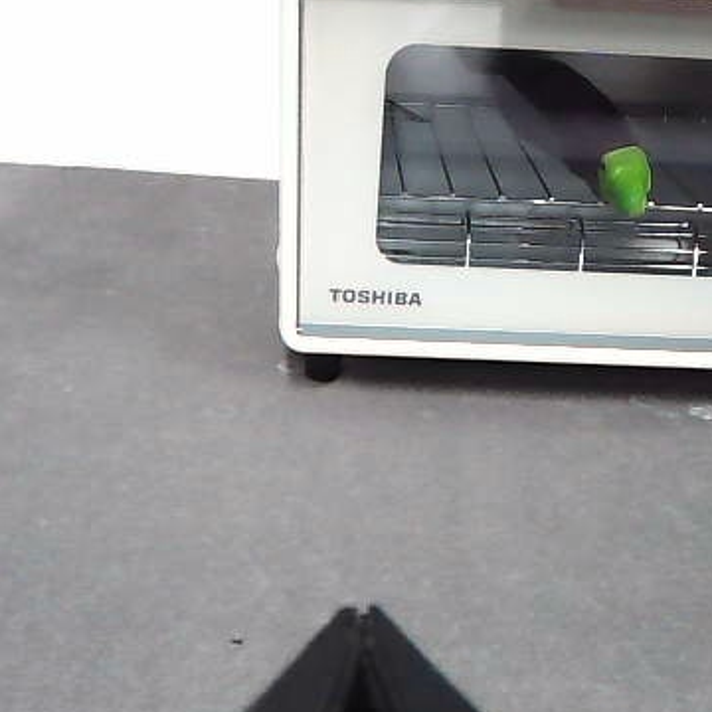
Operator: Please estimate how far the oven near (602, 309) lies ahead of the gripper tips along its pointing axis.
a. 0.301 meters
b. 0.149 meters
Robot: a
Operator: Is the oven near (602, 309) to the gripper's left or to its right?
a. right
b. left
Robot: a
